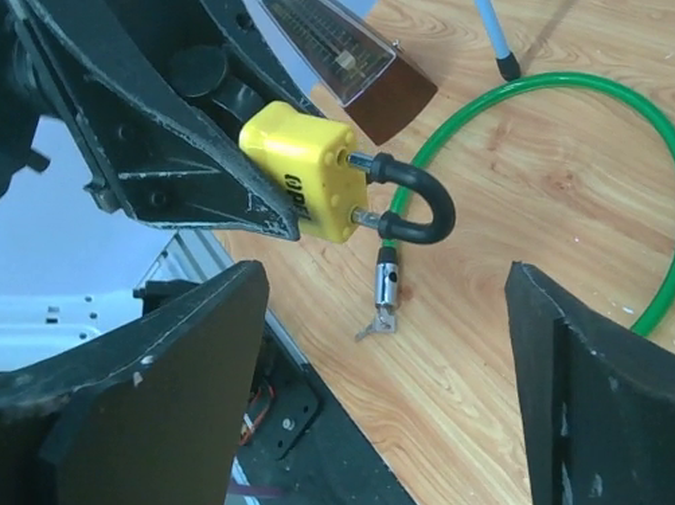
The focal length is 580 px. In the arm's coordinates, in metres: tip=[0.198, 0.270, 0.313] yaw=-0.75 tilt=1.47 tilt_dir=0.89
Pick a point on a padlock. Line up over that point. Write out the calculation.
Padlock: at (300, 175)
Where the gripper would land: (668, 450)
Gap right in the picture ≈ -0.038 m
Gap up in the picture ≈ 0.049 m
Picture right, in the arm's axes = (cos(yaw), sin(yaw)) = (cos(-0.75), sin(-0.75)) = (0.732, -0.682)
Picture up, in the arm's axes = (-sin(yaw), cos(yaw)) = (0.682, 0.732)
Move = gap right * picture right + gap up * picture up = -0.038 * (0.732, -0.682) + 0.049 * (0.682, 0.732) = (0.006, 0.062) m
Goal = tip + move = (0.198, 0.270) + (0.006, 0.062) = (0.204, 0.332) m
Length of the move = sqrt(0.006^2 + 0.062^2) = 0.062 m
Lined up already (within 0.02 m)? 0.062 >= 0.02, so no
